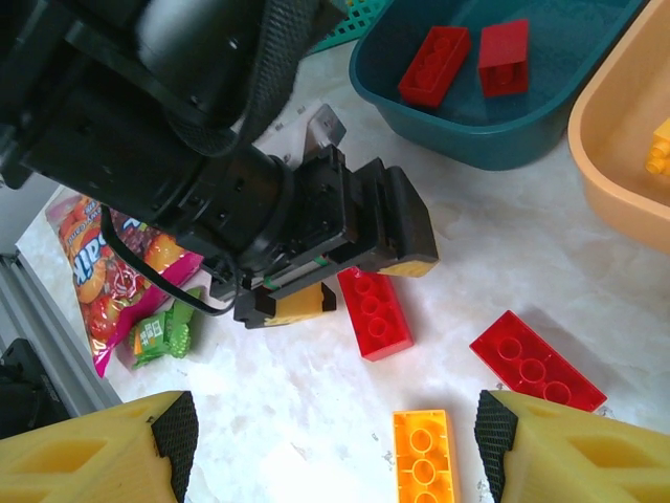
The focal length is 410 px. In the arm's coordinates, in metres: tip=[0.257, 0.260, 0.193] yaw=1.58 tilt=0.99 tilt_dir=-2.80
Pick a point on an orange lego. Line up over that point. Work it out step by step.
Orange lego: at (424, 456)
Spot straight below the gripper: (473, 439)
Error right in the image ≈ -0.024 m
Error up in the image ≈ -0.009 m
Image right, in the arm's axes = (cos(yaw), sin(yaw)) = (cos(1.58), sin(1.58)) = (-0.009, 1.000)
Image up, in the arm's axes = (-sin(yaw), cos(yaw)) = (-1.000, -0.009)
Move = error right × image right + error up × image up = -0.024 × (-0.009, 1.000) + (-0.009) × (-1.000, -0.009) = (0.009, -0.024) m
Goal = tip + move = (0.257, 0.260) + (0.009, -0.024) = (0.266, 0.236) m
Distance to move = √(0.009² + (-0.024)²) = 0.026 m
Lined up to begin with (within 0.02 m)? 0.026 ≥ 0.02, so no
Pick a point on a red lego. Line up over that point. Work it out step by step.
Red lego: at (374, 311)
Spot straight below the gripper: (473, 439)
Error right in the image ≈ -0.049 m
Error up in the image ≈ 0.078 m
Image right, in the arm's axes = (cos(yaw), sin(yaw)) = (cos(1.58), sin(1.58)) = (-0.009, 1.000)
Image up, in the arm's axes = (-sin(yaw), cos(yaw)) = (-1.000, -0.009)
Move = error right × image right + error up × image up = -0.049 × (-0.009, 1.000) + 0.078 × (-1.000, -0.009) = (-0.078, -0.050) m
Goal = tip + move = (0.257, 0.260) + (-0.078, -0.050) = (0.179, 0.210) m
Distance to move = √((-0.078)² + (-0.050)²) = 0.093 m
Lined up to begin with (within 0.02 m)? 0.093 ≥ 0.02, so no
